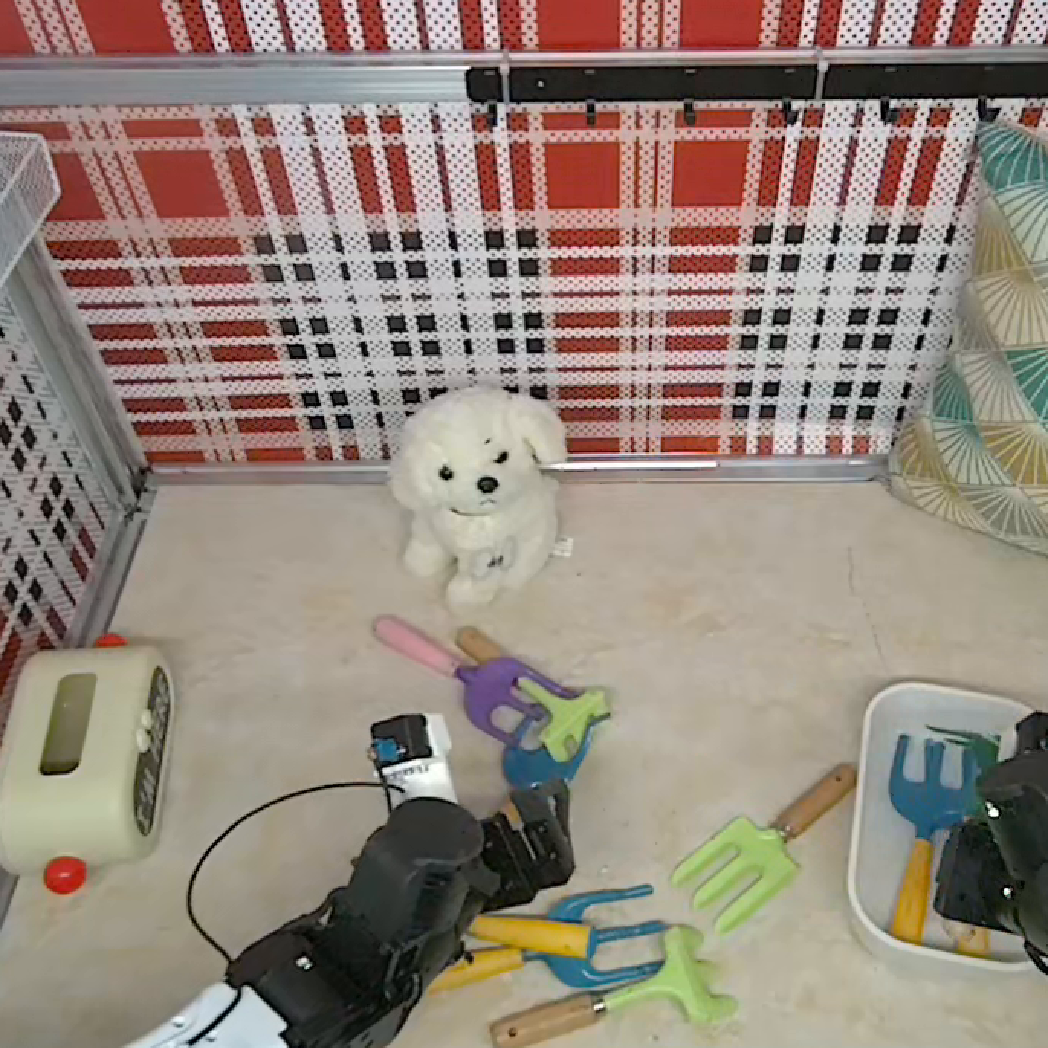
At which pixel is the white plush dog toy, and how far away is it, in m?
(472, 469), 0.990 m
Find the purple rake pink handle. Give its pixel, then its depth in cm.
(498, 701), 102.8 cm
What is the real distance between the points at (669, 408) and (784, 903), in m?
0.571
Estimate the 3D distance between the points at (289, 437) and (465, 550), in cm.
32.9
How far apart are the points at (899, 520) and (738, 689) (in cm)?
28.9
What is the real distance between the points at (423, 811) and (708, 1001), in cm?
33.2
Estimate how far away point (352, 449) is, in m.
1.286
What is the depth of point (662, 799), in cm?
99.1
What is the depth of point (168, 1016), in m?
0.560
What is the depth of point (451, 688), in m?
1.052
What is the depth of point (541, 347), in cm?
118.4
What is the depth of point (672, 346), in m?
1.182
